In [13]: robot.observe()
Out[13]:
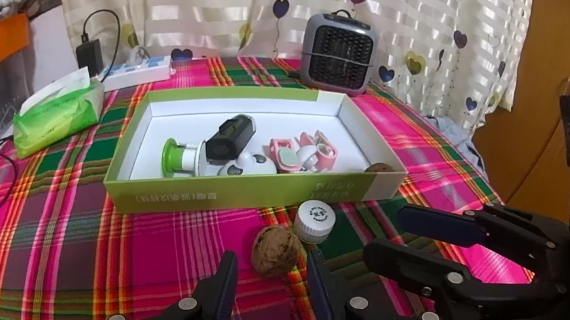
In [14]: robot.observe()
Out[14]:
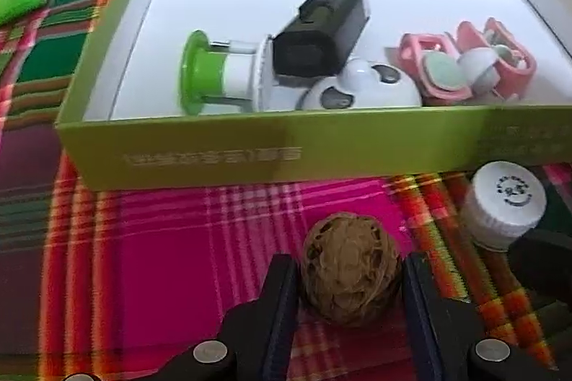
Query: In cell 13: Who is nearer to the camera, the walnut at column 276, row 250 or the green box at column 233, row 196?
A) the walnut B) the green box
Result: A
